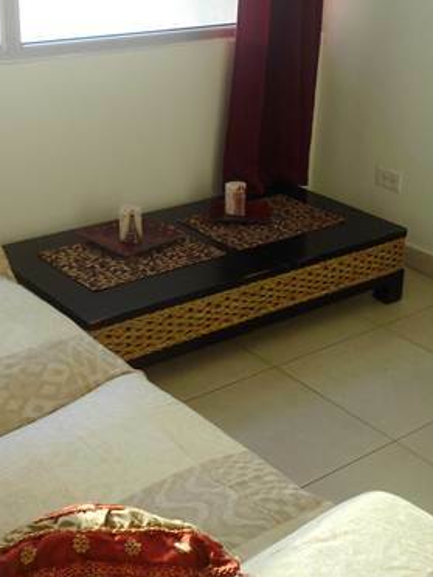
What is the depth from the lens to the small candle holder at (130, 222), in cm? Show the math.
Edges: (129, 205), (130, 243)
Real size across the line of sight ≈ 11.9 cm
Size in the image = √((130 - 129)² + (243 - 205)²) = 38 px
Focal length ≈ 880 px
Depth = focal length × real size / size in the image = 880 × 11.9 / 38 = 275.6 cm
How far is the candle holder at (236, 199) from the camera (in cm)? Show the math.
Edges: (235, 180), (234, 217)
Real size across the line of sight ≈ 12.6 cm
Size in the image = √((235 - 234)² + (217 - 180)²) = 37 px
Depth = focal length × real size / size in the image = 880 × 12.6 / 37 = 299.7 cm
